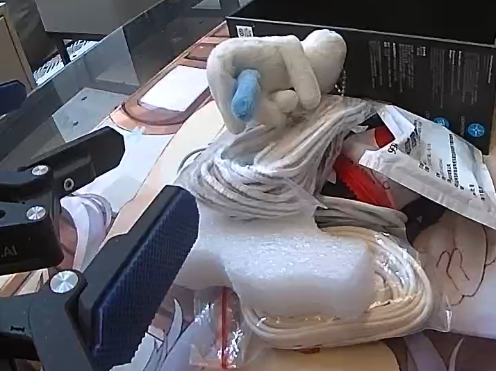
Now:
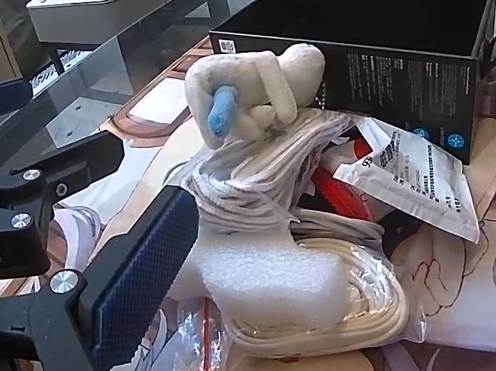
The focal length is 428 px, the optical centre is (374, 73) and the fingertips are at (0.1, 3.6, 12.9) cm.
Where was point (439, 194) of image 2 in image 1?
[463, 182]
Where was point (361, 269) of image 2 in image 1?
[386, 257]
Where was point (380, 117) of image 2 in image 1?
[401, 105]
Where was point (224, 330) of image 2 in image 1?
[242, 320]
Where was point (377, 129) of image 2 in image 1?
[399, 117]
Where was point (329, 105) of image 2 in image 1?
[349, 93]
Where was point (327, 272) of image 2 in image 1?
[355, 260]
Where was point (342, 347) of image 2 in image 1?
[365, 337]
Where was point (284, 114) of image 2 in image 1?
[307, 99]
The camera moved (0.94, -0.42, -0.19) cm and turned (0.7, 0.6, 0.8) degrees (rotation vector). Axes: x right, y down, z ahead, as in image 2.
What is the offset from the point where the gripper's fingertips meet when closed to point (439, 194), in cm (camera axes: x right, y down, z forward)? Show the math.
Match in image 1: (463, 182)
Lens distortion: small
Without the rotation = (463, 182) rotated by (-0.7, -0.6, -0.8) degrees = (460, 186)
Shift in x = 460 - 439 = 21 px
Pixels from centre = 460 - 374 = 86 px
Depth = (focal length × move right - pixels from centre × move ahead) / shift = (428 × 0.94 - 86 × (-0.19)) / 21 = (402.32 - (-16.34)) / 21 = 418.66 / 21 = 19.9 cm
Right of the camera ≈ 3.1 cm
Down from the camera ≈ 5.8 cm
Offset = (right, down, depth) - fingertips = (3.1, 5.8, 19.9) - (0.1, 3.6, 12.9) = (3.0, 2.2, 7.0) cm
Between the fingers? no
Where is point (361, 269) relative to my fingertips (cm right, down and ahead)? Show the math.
Match in image 1: (386, 257)
Lens distortion: too large to triangulate
Depth by eye ≈ 16.9 cm
Right of the camera ≈ -0.5 cm
Down from the camera ≈ 8.4 cm
Offset = (right, down, depth) - fingertips = (-0.5, 8.4, 16.9) - (0.1, 3.6, 12.9) = (-0.6, 4.8, 4.0) cm
Between the fingers? no
